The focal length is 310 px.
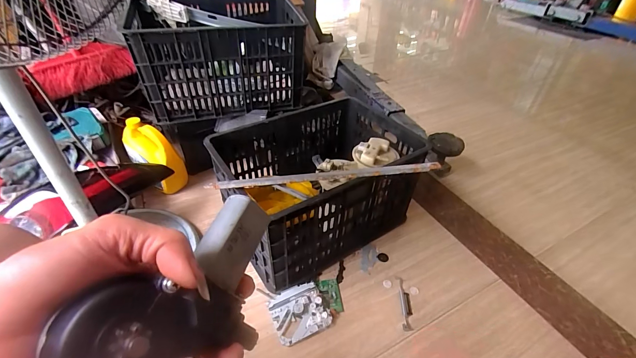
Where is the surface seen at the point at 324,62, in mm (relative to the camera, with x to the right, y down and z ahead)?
(35, -646, 1696)

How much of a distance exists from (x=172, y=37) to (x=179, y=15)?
0.175 m

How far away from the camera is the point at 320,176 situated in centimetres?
60.1

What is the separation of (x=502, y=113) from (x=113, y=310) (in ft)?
5.654

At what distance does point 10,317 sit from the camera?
142 millimetres

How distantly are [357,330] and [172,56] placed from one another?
0.808 meters

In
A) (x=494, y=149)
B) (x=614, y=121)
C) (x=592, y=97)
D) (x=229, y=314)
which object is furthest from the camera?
(x=592, y=97)

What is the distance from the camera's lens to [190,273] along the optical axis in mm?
170

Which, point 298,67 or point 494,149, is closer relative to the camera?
point 298,67

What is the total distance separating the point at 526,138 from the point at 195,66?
136.6 centimetres

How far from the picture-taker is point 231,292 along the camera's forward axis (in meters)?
0.203

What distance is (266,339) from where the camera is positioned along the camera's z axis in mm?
668

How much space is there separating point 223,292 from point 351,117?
87.2 cm

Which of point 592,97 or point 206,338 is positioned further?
point 592,97

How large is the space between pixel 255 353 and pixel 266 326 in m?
0.057

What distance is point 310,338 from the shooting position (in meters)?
0.674

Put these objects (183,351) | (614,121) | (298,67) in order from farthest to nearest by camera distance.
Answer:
(614,121), (298,67), (183,351)

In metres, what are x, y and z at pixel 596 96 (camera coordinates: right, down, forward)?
(1.559, -0.463, 1.703)

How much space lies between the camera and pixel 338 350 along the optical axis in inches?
25.88

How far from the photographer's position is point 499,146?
1.306 m

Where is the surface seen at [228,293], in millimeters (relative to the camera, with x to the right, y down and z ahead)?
(-59, 75, 201)

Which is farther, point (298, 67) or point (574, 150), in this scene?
point (574, 150)

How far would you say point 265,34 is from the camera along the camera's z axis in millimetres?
799
